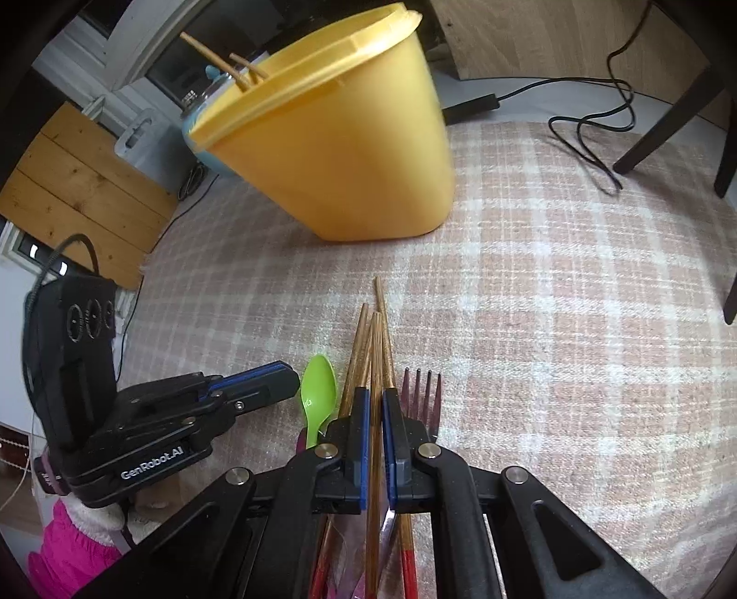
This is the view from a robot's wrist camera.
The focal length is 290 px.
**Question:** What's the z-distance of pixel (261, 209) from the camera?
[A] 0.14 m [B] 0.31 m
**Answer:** B

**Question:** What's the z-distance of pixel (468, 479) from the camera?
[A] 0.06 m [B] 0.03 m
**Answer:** A

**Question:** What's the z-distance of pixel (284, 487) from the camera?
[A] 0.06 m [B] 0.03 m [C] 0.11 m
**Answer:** A

